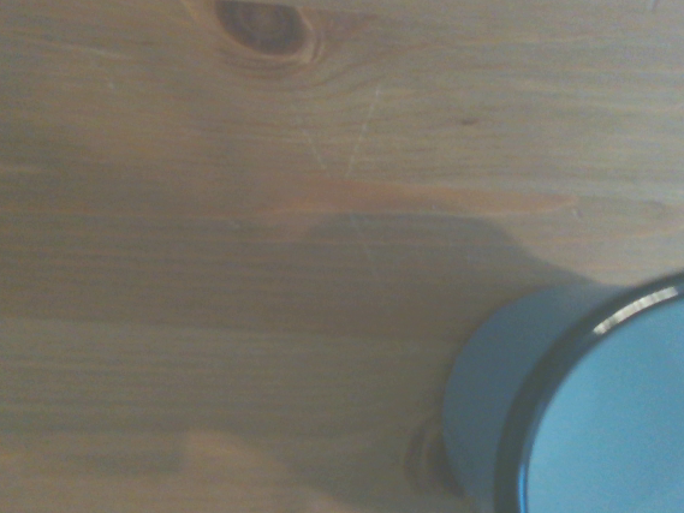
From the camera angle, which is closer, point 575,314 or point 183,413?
point 575,314

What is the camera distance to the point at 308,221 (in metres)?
0.205

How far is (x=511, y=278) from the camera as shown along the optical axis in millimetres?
209

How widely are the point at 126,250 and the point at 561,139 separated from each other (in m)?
0.126

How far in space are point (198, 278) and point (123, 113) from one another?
0.049 m

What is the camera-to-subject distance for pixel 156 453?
8.11 inches

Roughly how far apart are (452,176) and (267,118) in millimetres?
55

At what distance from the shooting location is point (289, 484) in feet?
0.679

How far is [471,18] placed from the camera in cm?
20.3

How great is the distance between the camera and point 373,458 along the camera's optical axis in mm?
208

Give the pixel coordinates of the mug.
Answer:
[606,418]

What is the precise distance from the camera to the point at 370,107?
20.3cm

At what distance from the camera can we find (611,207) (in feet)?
0.691

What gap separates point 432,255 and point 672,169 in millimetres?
73

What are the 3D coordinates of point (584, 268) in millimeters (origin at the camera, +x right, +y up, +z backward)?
(70, -3, -211)

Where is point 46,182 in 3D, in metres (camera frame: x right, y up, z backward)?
(-0.080, 0.020, -0.199)

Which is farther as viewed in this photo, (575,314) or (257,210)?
(257,210)
